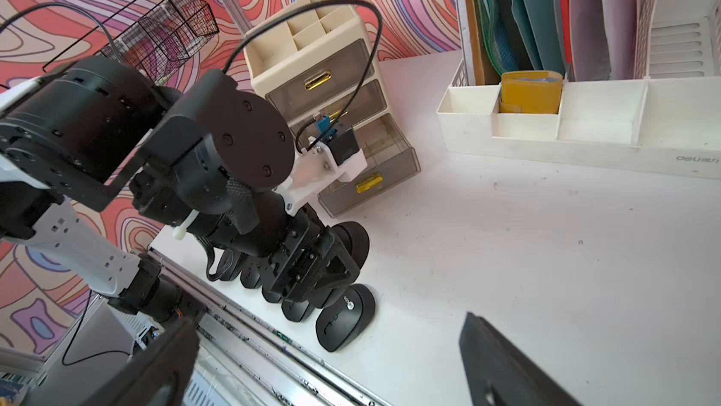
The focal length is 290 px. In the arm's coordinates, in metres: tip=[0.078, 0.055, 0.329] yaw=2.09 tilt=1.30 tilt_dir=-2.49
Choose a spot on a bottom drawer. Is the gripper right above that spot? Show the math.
Bottom drawer: at (393, 165)
Spot straight below the gripper: below the picture
Offset right in the picture ≈ -0.004 m
Offset up in the picture ≈ 0.341 m
Picture right, in the arm's axes = (cos(yaw), sin(yaw)) = (cos(2.09), sin(2.09)) = (-0.496, 0.868)
Picture up, in the arm's axes = (-sin(yaw), cos(yaw)) = (-0.868, -0.496)
Move = offset right × picture right + offset up × picture up = -0.004 × (-0.496, 0.868) + 0.341 × (-0.868, -0.496) = (-0.294, -0.173) m
Target = tip + move = (0.078, 0.055) + (-0.294, -0.173) = (-0.216, -0.118) m
Distance to move = √((-0.294)² + (-0.173)²) = 0.341 m
Lined up (within 0.02 m)? 0.341 ≥ 0.02, so no
